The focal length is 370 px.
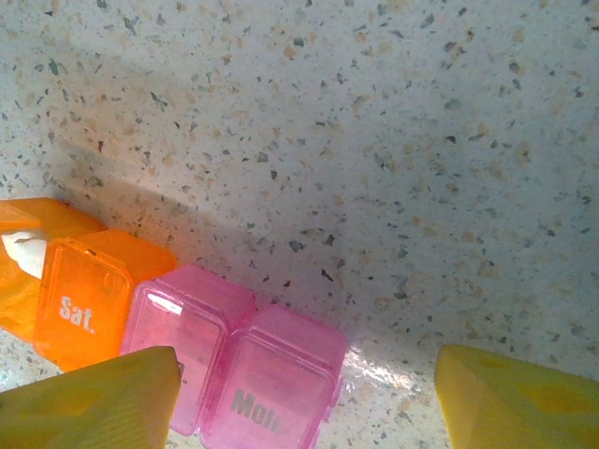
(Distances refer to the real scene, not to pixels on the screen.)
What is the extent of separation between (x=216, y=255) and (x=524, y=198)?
0.085 m

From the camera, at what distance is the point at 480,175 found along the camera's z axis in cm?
8.9

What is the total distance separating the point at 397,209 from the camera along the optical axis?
0.096 metres

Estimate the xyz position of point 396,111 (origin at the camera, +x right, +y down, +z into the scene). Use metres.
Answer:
(0.024, -0.029, 0.092)

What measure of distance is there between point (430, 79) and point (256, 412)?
9.2 cm

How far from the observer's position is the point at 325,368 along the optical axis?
8.8 cm

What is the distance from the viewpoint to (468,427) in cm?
7.8

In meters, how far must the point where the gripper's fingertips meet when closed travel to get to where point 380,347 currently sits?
0.023

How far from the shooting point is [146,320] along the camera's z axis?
0.313 feet

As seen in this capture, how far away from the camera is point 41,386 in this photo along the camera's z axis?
0.069 m

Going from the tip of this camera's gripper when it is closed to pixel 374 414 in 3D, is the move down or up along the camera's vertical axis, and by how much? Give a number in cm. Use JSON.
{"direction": "down", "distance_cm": 2.0}

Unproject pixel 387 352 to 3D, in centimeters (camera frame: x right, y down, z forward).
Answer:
(2.4, 3.5, 10.3)

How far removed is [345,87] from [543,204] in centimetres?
5.6

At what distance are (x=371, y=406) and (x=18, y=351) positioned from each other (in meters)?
0.136

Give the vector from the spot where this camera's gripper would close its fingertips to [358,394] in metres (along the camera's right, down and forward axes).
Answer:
(0.016, 0.014, 0.014)

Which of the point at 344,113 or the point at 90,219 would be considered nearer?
the point at 344,113

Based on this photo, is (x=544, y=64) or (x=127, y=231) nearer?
(x=544, y=64)

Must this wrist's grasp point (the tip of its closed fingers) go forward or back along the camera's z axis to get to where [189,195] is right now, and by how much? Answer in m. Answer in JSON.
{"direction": "forward", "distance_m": 0.019}

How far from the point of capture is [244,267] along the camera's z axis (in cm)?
11.1

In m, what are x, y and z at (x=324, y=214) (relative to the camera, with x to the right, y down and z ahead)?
(0.006, -0.004, 0.101)

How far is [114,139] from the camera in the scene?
0.115m

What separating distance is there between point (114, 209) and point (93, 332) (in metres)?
0.040

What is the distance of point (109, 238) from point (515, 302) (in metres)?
0.115

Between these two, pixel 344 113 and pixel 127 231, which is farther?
pixel 127 231

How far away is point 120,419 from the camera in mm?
65
